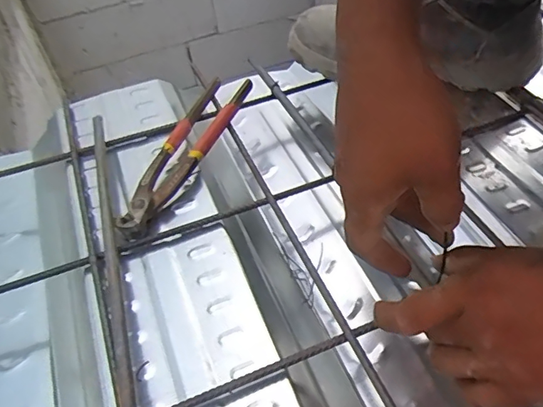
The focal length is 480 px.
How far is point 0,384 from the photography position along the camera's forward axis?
387 mm

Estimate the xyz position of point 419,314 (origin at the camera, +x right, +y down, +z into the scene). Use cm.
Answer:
(8.3, 6.2, 26.5)

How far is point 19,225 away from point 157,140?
17.9 centimetres

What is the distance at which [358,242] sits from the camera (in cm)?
27.7

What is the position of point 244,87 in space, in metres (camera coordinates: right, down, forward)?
(-0.029, -0.125, 0.520)

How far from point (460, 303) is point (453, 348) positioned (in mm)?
37

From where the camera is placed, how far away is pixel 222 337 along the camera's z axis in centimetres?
35.5

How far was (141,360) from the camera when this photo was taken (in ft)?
1.141

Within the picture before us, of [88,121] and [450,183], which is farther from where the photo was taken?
[88,121]

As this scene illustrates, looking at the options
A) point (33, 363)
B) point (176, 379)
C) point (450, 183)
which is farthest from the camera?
point (33, 363)

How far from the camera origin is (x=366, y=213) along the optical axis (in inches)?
10.07

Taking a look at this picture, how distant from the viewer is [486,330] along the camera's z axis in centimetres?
24.6

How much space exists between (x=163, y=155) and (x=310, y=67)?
0.659ft

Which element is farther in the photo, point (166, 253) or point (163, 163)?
point (163, 163)

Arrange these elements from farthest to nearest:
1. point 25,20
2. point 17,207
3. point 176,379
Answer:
point 25,20, point 17,207, point 176,379

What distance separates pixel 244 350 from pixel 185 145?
24.6cm

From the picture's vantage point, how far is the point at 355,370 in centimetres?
37.0

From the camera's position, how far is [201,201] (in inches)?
17.70

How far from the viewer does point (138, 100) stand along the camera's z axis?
0.572m

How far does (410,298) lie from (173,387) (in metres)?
0.173

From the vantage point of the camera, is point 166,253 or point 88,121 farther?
point 88,121

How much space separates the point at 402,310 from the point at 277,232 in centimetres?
21.0

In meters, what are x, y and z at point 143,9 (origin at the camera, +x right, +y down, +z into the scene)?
(-0.543, -0.821, 2.061)
